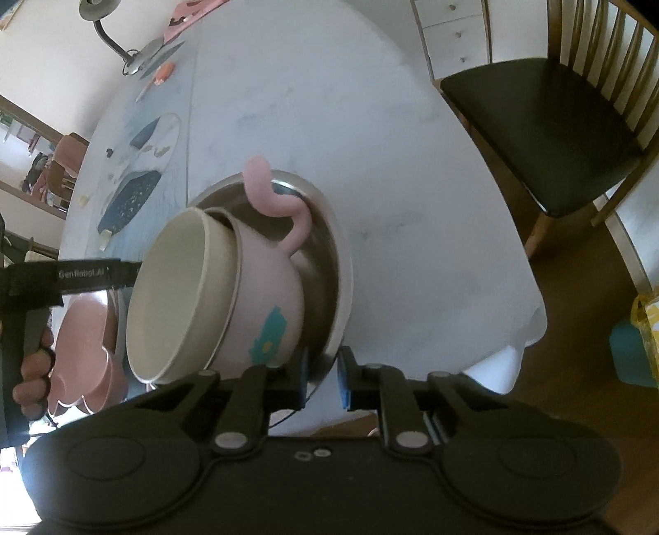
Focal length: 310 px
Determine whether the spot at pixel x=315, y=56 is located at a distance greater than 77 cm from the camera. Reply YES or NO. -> NO
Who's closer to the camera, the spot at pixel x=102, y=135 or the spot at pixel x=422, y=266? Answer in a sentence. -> The nearer one is the spot at pixel x=422, y=266.
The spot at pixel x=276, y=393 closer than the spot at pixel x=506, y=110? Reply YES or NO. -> YES
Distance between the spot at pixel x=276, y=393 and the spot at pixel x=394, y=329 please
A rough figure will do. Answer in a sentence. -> The distance is about 13 cm.
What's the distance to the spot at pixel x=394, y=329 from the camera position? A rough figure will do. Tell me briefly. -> Looks like 20 cm.
